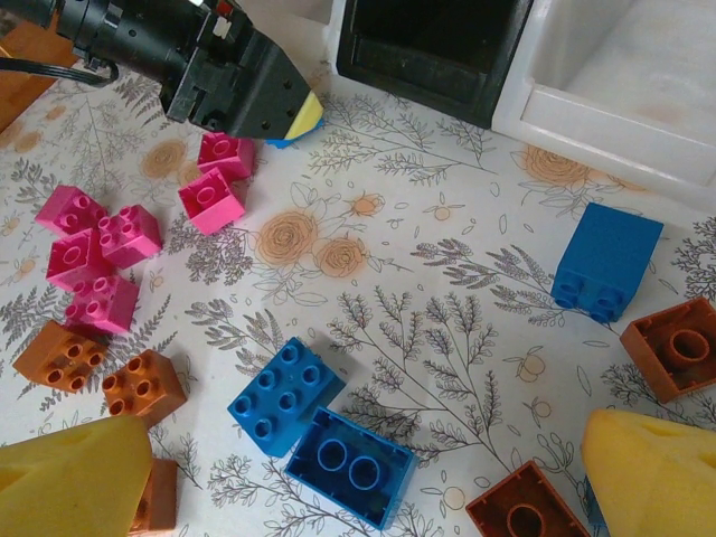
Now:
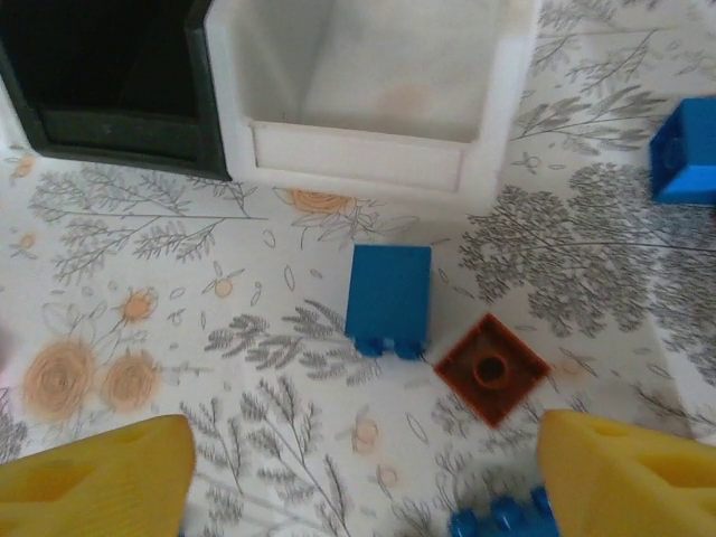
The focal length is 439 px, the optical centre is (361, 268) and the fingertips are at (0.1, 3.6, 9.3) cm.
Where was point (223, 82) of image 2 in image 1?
[527, 43]
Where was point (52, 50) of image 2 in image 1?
out of view
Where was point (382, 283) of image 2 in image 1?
[607, 240]
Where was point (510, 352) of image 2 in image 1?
[712, 339]
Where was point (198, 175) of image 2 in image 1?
[462, 117]
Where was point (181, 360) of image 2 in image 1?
[388, 256]
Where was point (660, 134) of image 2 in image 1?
out of view
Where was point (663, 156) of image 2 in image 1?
out of view
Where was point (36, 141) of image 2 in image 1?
[342, 61]
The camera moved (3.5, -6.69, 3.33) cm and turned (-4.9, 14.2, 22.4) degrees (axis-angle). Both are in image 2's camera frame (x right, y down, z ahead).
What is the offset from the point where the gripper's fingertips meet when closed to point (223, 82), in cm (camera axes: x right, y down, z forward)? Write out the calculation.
In image 1: (527, 43)
Lens distortion: small
Corrected for the turn = (527, 43) rotated by (4.9, -14.2, -22.4) degrees = (314, -24)
Disparity in y = -24 - 82 = -106 px
Pixels from centre = -24 - 268 = -292 px
Depth = (focal length · move down - pixels from centre · move ahead) / disparity = (439 · (-6.69) - (-292) · 3.33) / (-106) = (-2936.91 - (-972.36)) / (-106) = -1964.55 / (-106) = 18.5 cm
Right of the camera = (x - centre x) · depth / focal length = (223 - 361) · 18.5 / 439 = -5.8 cm
Down from the camera = (y - centre y) · depth / focal length = (82 - 268) · 18.5 / 439 = -7.8 cm
Offset = (right, down, depth) - fingertips = (-5.8, -7.8, 18.5) - (0.1, 3.6, 9.3) = (-5.9, -11.4, 9.2) cm
Between the fingers? no
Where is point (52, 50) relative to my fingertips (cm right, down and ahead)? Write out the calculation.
In image 1: out of view, so can't triangulate
Estimated depth ≈ 22.4 cm
Right of the camera ≈ -16.0 cm
Down from the camera ≈ -11.3 cm
Offset = (right, down, depth) - fingertips = (-16.0, -11.3, 22.4) - (0.1, 3.6, 9.3) = (-16.1, -14.9, 13.1) cm
Between the fingers? no
